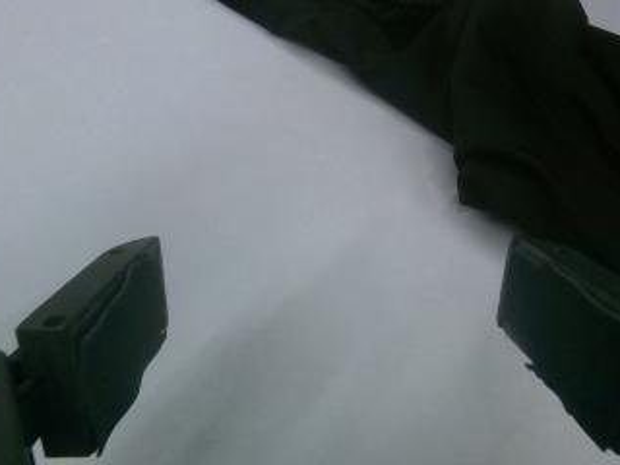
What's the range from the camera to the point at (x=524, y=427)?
Approximately 0.135 m.
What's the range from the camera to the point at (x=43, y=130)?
Approximately 0.173 m.
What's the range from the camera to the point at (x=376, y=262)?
Approximately 0.162 m.
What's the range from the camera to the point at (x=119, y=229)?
Approximately 0.152 m.
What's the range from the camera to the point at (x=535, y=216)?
Approximately 0.178 m.
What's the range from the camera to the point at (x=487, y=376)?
Approximately 0.143 m.
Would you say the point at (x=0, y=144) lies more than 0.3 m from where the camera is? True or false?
False.
